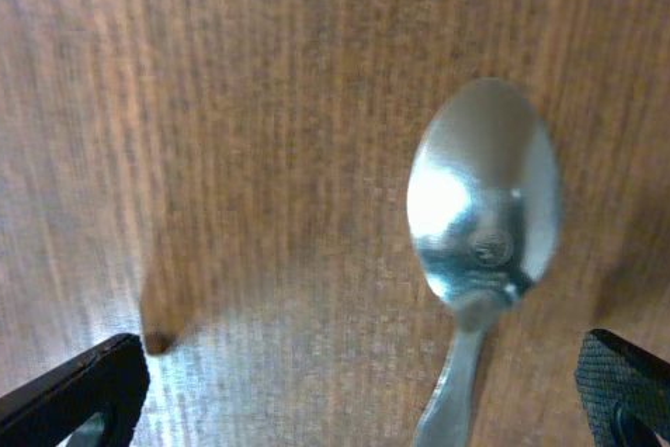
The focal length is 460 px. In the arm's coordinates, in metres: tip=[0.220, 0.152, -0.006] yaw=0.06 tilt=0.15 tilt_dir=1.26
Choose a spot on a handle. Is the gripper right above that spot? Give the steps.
Handle: at (440, 411)
Where the gripper would land: (359, 335)
Error right in the picture: about 0.019 m
Error up in the picture: about -0.021 m
Picture right, in the arm's axes = (cos(yaw), sin(yaw)) = (cos(0.06), sin(0.06)) = (0.998, 0.060)
Picture up, in the arm's axes = (-sin(yaw), cos(yaw)) = (-0.060, 0.998)
Move = error right * picture right + error up * picture up = 0.019 * (0.998, 0.060) + (-0.021) * (-0.060, 0.998) = (0.020, -0.020) m
Goal = tip + move = (0.220, 0.152) + (0.020, -0.020) = (0.240, 0.132) m
Length of the move = sqrt(0.020^2 + (-0.020)^2) = 0.028 m
Lined up (within 0.02 m)? 0.028 >= 0.02, so no
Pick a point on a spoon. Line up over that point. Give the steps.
Spoon: at (483, 196)
Where the gripper would land: (359, 335)
Error right in the picture: about 0.023 m
Error up in the picture: about 0.035 m
Picture right, in the arm's axes = (cos(yaw), sin(yaw)) = (cos(0.06), sin(0.06)) = (0.998, 0.060)
Picture up, in the arm's axes = (-sin(yaw), cos(yaw)) = (-0.060, 0.998)
Move = error right * picture right + error up * picture up = 0.023 * (0.998, 0.060) + 0.035 * (-0.060, 0.998) = (0.021, 0.036) m
Goal = tip + move = (0.220, 0.152) + (0.021, 0.036) = (0.241, 0.188) m
Length of the move = sqrt(0.021^2 + 0.036^2) = 0.042 m
Lined up before the move (within 0.02 m)? 0.042 >= 0.02, so no
